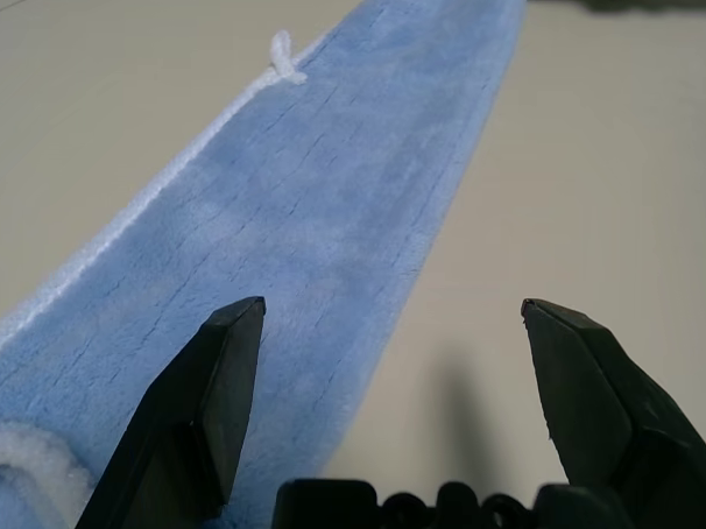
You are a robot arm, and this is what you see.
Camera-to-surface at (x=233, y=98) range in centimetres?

26.6 cm.

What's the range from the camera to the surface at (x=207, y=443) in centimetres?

8.0 cm.

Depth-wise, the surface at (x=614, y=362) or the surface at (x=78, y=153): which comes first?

The surface at (x=614, y=362).

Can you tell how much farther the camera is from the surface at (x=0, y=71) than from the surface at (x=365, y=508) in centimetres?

21.3 cm.

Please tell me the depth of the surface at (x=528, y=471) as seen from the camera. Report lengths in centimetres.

15.0 cm.

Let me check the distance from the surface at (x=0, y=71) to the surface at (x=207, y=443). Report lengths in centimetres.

30.8 cm.

